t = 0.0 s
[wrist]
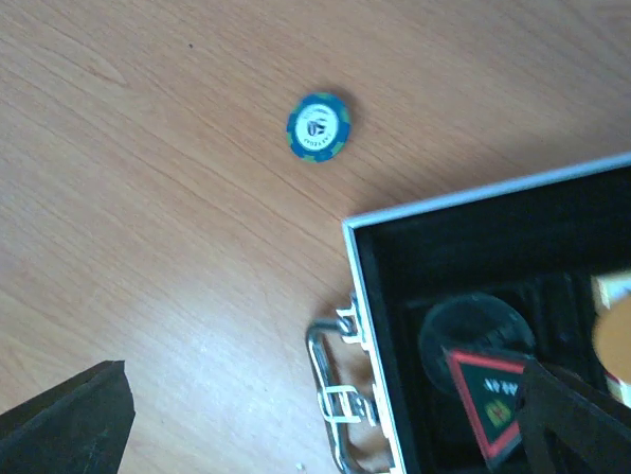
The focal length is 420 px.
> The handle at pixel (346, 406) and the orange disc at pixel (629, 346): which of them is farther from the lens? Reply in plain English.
That's the handle.
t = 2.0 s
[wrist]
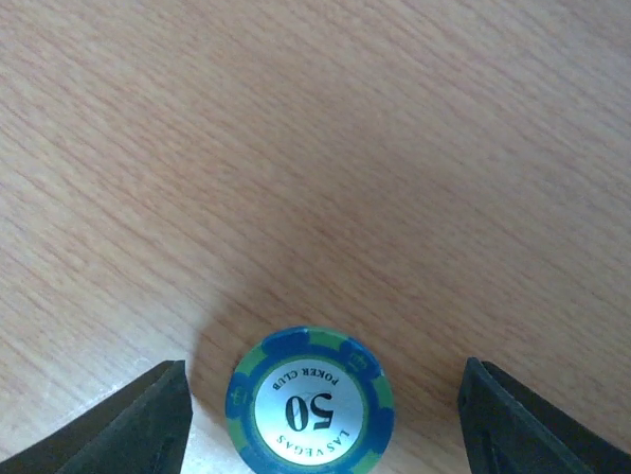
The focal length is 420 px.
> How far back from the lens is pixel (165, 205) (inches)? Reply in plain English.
Estimated at 3.9 in.
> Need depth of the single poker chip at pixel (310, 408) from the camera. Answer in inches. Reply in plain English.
Around 3.8 in.
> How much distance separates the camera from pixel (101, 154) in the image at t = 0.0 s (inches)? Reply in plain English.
I'd say 10.6 in.
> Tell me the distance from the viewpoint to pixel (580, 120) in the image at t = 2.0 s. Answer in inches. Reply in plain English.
It's 3.6 in away.
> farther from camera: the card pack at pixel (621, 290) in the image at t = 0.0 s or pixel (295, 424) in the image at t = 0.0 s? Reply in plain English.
The farther one is pixel (295, 424) in the image at t = 0.0 s.
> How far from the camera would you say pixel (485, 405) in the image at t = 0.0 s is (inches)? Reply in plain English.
I'd say 8.7 in.
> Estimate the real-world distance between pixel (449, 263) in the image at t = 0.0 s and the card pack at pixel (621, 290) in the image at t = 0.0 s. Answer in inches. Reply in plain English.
Around 3.2 in.
